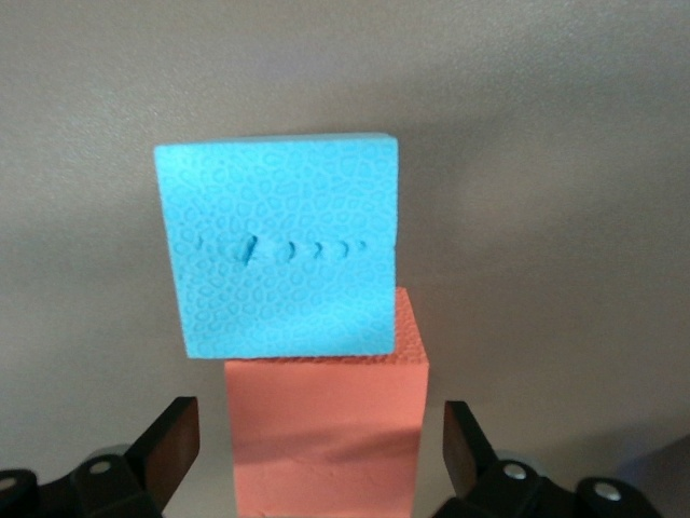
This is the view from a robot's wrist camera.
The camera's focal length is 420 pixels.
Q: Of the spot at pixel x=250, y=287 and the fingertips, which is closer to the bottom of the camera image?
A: The fingertips
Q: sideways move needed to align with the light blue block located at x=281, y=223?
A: 0.6 cm to the left
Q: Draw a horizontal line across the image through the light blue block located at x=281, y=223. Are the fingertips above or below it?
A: Below
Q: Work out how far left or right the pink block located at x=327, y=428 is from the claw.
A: 0.4 cm to the right
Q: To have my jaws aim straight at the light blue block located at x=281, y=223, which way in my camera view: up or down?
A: Up
